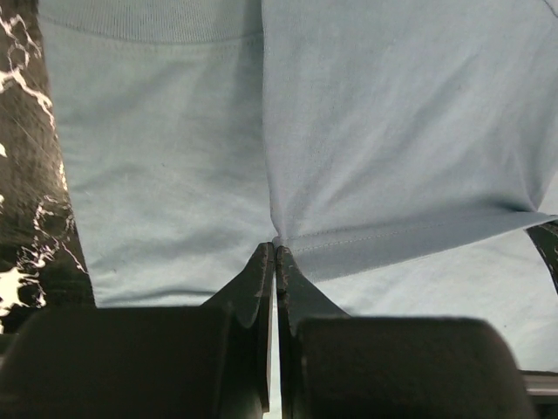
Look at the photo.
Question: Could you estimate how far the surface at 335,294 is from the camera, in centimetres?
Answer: 26.2

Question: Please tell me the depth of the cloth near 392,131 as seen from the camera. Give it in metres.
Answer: 0.195

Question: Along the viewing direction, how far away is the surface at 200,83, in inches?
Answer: 6.8

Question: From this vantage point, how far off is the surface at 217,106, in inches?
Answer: 7.0

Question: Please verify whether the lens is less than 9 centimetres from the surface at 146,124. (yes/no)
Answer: no

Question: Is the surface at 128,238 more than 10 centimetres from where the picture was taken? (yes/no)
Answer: yes

